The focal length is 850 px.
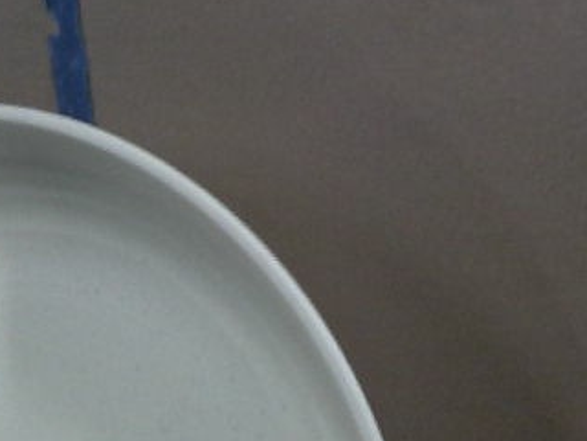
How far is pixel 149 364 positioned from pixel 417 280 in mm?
63

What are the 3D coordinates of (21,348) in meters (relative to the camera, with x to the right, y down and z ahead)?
(-0.063, 0.029, 0.207)

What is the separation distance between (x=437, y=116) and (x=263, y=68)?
0.041m

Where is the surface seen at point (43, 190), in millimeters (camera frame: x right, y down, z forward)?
(-56, -7, 197)

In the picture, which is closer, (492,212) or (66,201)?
(492,212)

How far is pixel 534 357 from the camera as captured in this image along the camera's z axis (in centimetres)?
17.2

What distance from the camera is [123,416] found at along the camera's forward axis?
0.649 ft

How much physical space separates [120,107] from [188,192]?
0.033 metres

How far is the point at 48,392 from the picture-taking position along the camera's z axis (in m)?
0.204

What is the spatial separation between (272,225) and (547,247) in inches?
2.33

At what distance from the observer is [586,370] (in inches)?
6.66

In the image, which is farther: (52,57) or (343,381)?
(52,57)

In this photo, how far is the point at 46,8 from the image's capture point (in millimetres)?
205

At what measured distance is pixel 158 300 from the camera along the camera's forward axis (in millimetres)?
194

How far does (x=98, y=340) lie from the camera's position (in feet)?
0.655

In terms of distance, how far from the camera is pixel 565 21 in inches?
6.55

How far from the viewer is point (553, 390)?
17.1 cm

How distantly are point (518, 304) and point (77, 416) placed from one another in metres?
0.102

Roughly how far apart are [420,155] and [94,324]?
8.4 centimetres

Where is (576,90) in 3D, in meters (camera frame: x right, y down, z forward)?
(0.057, -0.026, 0.167)
